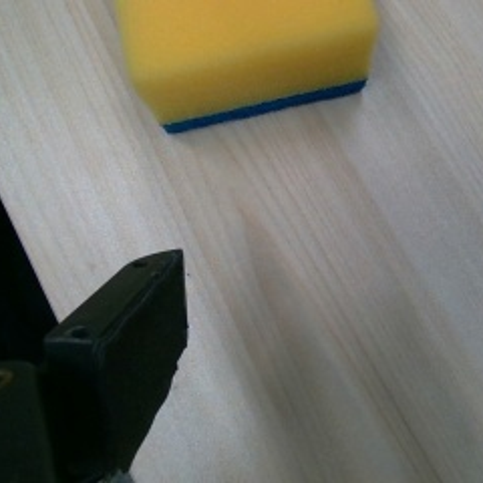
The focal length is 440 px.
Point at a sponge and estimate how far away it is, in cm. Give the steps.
Pixel: (246, 55)
Edge pixels: (127, 66), (369, 66)
Size in pixels = 369 - 127 = 242 px
Real size: about 6.9 cm
Depth = focal length * real size / size in pixels = 440 * 6.9 / 242 = 12.5 cm
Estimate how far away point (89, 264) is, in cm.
14.1
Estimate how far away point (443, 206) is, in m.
0.14
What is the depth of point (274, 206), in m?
0.14
